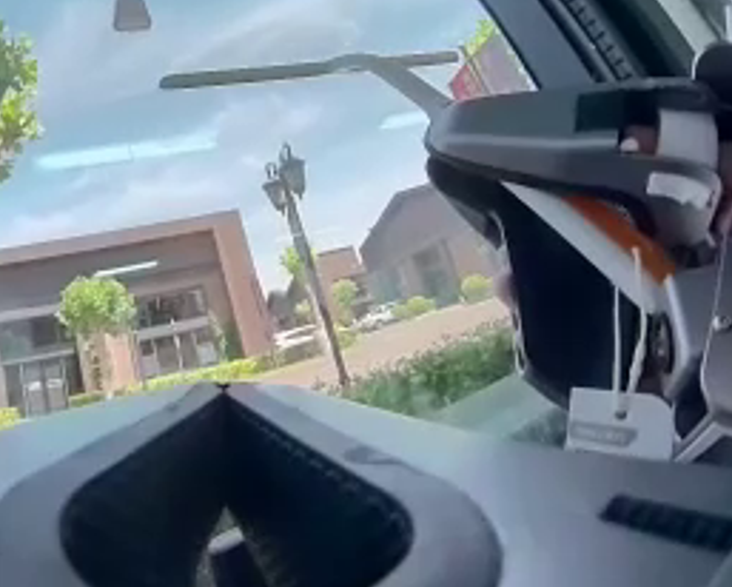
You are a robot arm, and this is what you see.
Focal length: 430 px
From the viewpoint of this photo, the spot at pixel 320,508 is three inches away.
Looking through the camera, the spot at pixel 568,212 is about six inches away.
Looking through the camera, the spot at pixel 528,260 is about seven inches away.
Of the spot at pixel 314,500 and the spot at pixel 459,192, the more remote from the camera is the spot at pixel 459,192.
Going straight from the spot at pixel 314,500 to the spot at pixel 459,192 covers five inches.
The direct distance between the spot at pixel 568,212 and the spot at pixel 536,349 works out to two inches.
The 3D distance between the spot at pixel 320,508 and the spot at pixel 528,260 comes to five inches.
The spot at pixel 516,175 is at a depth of six inches.
